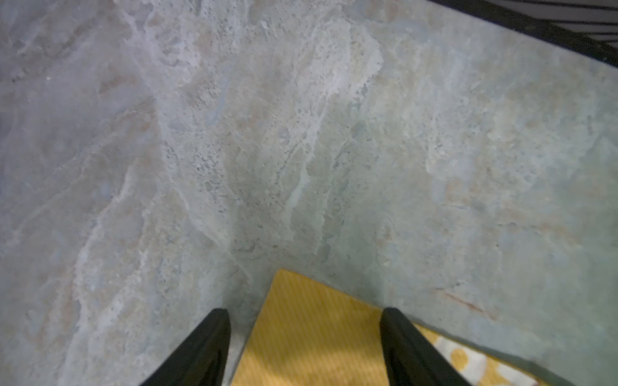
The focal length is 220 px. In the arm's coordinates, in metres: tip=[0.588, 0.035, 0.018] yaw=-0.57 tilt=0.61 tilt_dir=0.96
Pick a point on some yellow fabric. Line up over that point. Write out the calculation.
Yellow fabric: at (314, 339)
Where the gripper would land: (306, 314)
Gap right in the image ≈ 0.004 m
Gap up in the image ≈ -0.009 m
Image right, in the arm's axes = (cos(yaw), sin(yaw)) = (cos(-0.57), sin(-0.57)) = (0.842, -0.540)
Image up, in the arm's axes = (-sin(yaw), cos(yaw)) = (0.540, 0.842)
Move = gap right · image right + gap up · image up = 0.004 · (0.842, -0.540) + (-0.009) · (0.540, 0.842) = (-0.001, -0.010) m
Goal = tip + move = (0.588, 0.035) + (-0.001, -0.010) = (0.587, 0.025) m
Length of the move = √((-0.001)² + (-0.010)²) = 0.010 m
Already lined up (within 0.02 m)? 0.010 < 0.02, so yes
